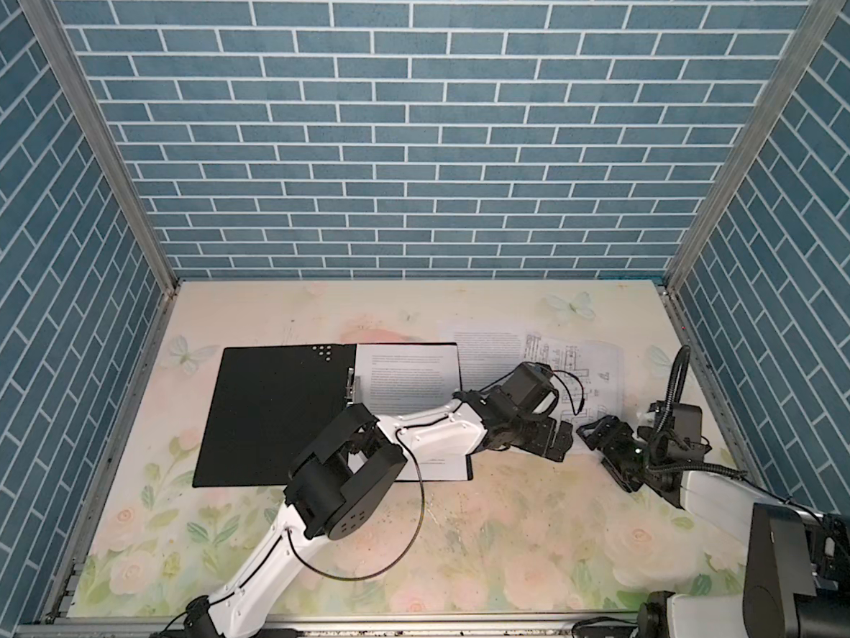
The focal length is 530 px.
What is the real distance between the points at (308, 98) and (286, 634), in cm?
87.1
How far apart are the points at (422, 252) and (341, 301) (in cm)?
22.2
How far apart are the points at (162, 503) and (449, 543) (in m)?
0.490
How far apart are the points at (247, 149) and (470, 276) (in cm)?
56.8
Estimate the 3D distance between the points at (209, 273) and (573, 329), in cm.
86.2
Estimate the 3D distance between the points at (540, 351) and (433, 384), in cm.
24.6
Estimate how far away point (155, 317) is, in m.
1.232
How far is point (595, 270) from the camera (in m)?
1.278
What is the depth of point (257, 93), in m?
0.933
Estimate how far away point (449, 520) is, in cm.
88.4
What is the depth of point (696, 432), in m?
0.734
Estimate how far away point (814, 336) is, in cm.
85.2
